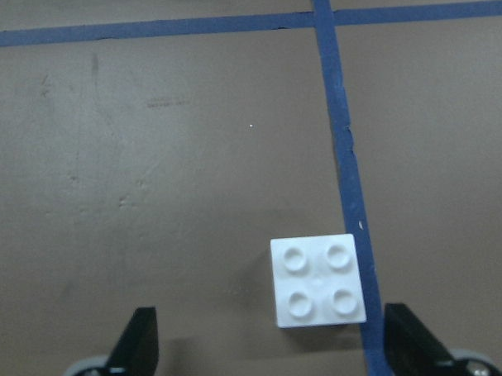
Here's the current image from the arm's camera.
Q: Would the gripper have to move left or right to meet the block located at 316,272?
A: Right.
